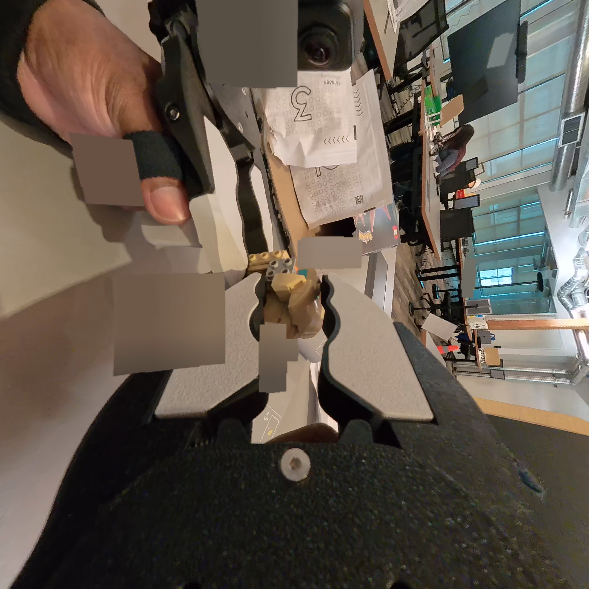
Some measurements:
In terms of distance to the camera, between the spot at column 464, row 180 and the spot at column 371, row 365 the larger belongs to the spot at column 464, row 180.
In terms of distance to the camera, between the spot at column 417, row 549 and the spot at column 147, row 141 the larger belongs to the spot at column 147, row 141.
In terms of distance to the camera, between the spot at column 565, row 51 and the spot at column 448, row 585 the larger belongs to the spot at column 565, row 51.
